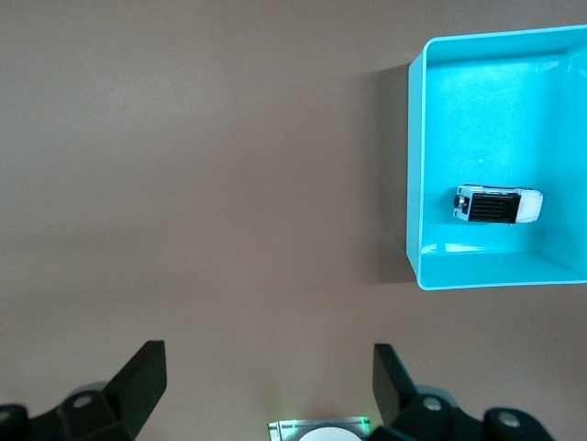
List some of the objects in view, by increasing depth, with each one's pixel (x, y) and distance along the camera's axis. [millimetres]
- white toy car: [471, 202], 503 mm
- blue plastic bin: [503, 108], 507 mm

